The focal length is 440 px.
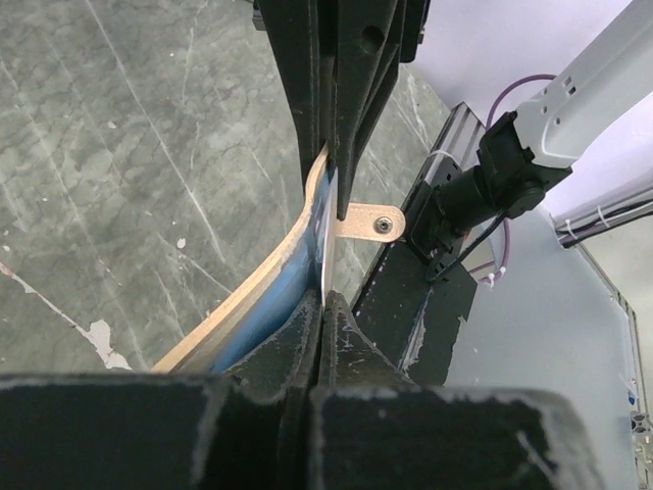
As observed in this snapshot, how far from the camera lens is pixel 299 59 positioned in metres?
0.159

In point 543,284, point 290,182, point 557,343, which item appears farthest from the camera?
point 543,284

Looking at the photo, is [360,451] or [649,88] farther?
[649,88]

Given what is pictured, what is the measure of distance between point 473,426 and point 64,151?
1.026ft

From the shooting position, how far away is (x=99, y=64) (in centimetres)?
32.3

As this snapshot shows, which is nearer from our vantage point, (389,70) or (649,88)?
(389,70)

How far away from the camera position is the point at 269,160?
0.391 metres

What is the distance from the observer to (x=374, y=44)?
15.4 centimetres

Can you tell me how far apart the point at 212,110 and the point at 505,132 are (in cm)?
28.6

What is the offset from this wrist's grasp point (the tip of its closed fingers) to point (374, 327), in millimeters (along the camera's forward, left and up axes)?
(237, -43, -54)

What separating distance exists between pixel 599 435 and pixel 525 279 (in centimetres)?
22.6

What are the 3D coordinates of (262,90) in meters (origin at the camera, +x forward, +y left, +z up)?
(0.424, 0.060, 0.148)

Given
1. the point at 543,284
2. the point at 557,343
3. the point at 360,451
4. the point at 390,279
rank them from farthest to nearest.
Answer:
the point at 543,284 > the point at 557,343 > the point at 390,279 > the point at 360,451

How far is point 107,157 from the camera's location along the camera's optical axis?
29.7cm

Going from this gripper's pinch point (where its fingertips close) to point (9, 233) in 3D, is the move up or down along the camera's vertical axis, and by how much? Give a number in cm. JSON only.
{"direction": "up", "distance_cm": 2.5}

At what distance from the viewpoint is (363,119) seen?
19.9cm

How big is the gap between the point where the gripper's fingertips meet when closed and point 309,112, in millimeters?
73

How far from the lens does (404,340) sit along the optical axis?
15.85 inches

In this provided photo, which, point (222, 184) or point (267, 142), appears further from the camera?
point (267, 142)

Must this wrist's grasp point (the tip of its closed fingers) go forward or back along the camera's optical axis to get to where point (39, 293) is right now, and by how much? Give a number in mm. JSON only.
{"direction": "forward", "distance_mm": 92}

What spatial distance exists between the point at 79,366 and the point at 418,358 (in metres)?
0.272

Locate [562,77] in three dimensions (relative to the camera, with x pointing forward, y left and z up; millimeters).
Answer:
(381, -210, 149)

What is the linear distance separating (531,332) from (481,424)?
0.594m

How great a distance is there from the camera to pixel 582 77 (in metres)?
0.358

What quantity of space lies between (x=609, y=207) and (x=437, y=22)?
415 mm

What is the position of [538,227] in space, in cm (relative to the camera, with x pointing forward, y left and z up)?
(72.2, -35.6, 3.0)

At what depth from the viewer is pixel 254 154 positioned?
38.3cm
